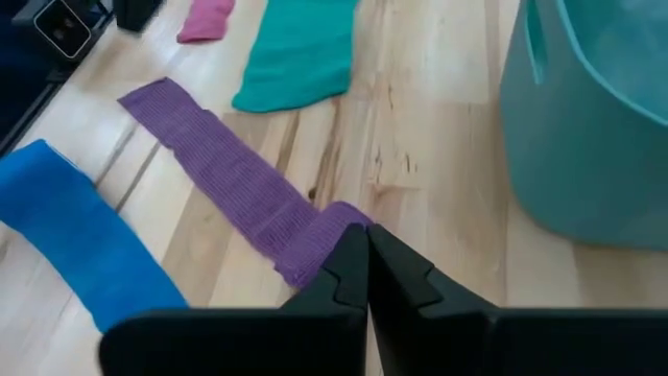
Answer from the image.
| the spot at pixel (203, 84) z distance from camera | 32 cm |
| dist the spot at pixel (480, 46) to the spot at pixel (500, 36) | 2 cm |
| the spot at pixel (90, 55) distance from lens | 36 cm |
| depth offset the spot at pixel (157, 115) relative to the spot at pixel (244, 231) | 7 cm |
| distance from camera to the spot at pixel (358, 234) | 9 cm |
| distance the spot at pixel (358, 234) to the spot at pixel (203, 84) | 28 cm |
